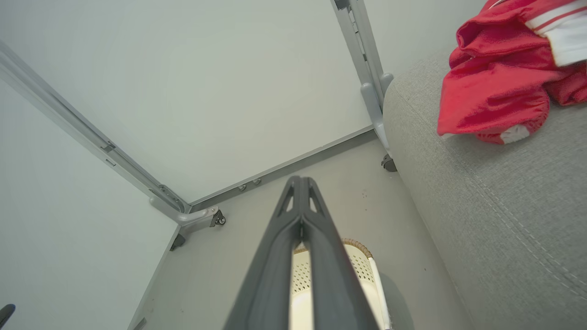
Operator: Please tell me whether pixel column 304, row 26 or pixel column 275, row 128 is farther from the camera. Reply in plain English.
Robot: Out of pixel column 304, row 26 and pixel column 275, row 128, the one further from the camera is pixel column 275, row 128.
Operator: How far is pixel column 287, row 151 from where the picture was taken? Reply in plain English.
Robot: The z-distance from the camera to pixel column 287, row 151 is 91.3 cm.
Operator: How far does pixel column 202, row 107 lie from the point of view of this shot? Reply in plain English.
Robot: Along the camera's viewing axis, pixel column 202, row 107 is 80.5 cm out.
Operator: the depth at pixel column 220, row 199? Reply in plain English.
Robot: Seen from the camera, pixel column 220, row 199 lies at a depth of 113.5 cm.
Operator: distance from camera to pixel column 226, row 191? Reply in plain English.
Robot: Pixel column 226, row 191 lies at roughly 106.1 cm from the camera.
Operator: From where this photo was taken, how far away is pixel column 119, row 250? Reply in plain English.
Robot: The depth at pixel column 119, row 250 is 75.8 cm.
